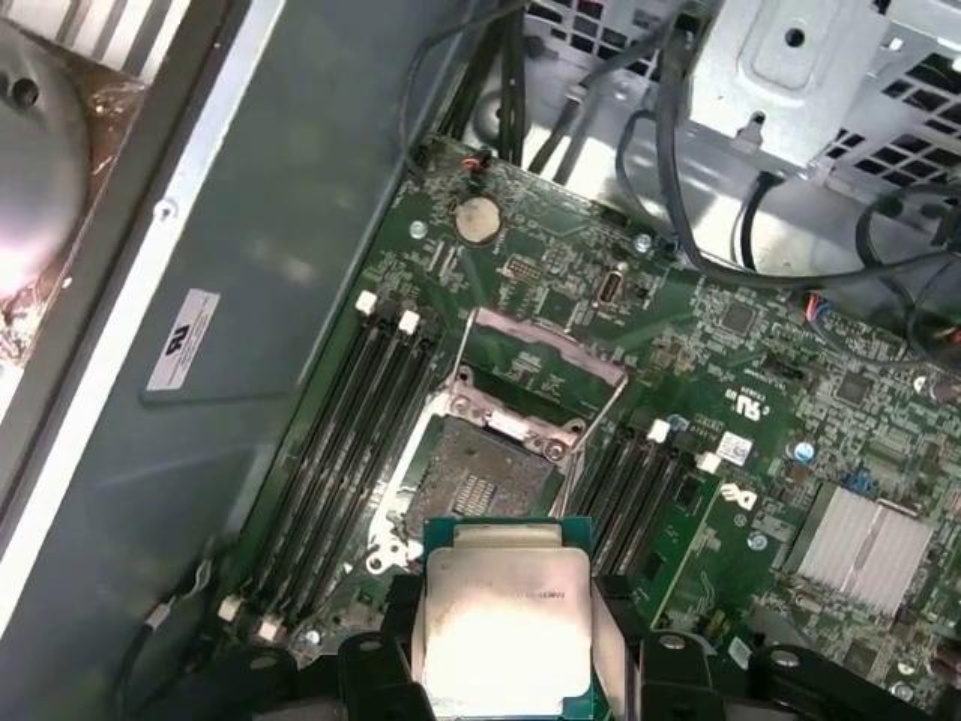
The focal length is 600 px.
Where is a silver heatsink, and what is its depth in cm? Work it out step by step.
Position in the image: (859, 547)
Endpoints: (806, 523), (914, 573)
Size in the image = √((914 - 806)² + (573 - 523)²) = 119 px
Real size ≈ 4.9 cm
Depth = focal length · real size / size in the image = 600 · 4.9 / 119 = 24.7 cm
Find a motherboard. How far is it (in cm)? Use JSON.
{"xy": [529, 359], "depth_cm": 26.7}
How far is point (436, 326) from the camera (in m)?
0.25
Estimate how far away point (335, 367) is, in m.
0.27
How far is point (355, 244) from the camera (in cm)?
26.0
